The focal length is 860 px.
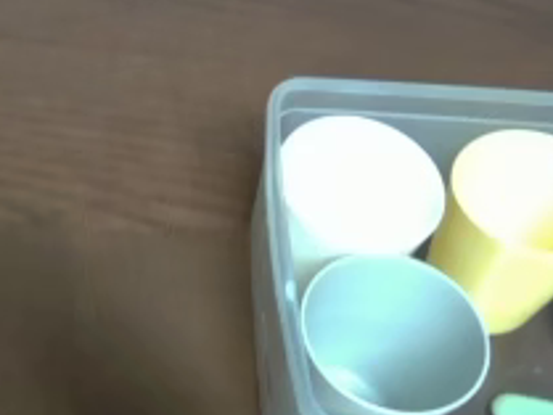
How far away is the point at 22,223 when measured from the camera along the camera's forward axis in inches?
17.97

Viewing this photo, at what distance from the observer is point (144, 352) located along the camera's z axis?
0.425m

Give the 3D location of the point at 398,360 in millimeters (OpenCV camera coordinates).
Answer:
(53, 70, 405)

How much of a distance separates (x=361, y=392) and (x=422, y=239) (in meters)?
0.085

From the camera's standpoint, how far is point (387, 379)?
0.416 meters

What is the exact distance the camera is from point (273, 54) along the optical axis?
22.90 inches

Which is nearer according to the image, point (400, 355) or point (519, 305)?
point (400, 355)

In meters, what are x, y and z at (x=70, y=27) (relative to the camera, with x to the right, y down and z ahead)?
(-0.135, -0.118, 0.560)

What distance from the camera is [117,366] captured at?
0.416 metres

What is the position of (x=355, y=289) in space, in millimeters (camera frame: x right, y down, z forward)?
(33, 36, 388)

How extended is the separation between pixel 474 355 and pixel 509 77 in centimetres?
29.3

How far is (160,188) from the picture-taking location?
0.492 m

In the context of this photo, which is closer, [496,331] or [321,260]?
[321,260]

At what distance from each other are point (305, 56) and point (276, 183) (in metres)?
0.219

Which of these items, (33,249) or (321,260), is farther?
(33,249)

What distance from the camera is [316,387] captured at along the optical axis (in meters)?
0.337

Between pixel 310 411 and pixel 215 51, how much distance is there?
315 millimetres

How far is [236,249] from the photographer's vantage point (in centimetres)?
47.8

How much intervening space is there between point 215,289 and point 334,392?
14.0cm

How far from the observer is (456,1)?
2.144ft

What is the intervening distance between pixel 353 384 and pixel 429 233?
8.5 cm
